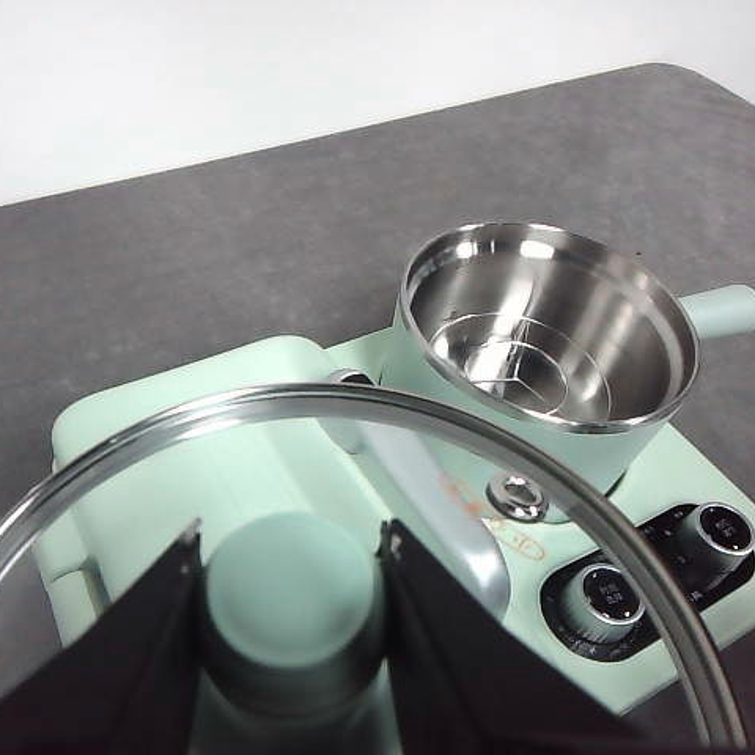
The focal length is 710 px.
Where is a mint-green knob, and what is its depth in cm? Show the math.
Location: (291, 590)
Edges: (291, 513), (291, 714)
Apparent size = 714 - 513 = 201 px
Actual size ~ 2.9 cm
Distance = focal length * actual size / apparent size = 710 * 2.9 / 201 = 10.2 cm
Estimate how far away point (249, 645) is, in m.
0.10
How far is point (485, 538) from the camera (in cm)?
30.5
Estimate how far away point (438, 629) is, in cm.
8.6
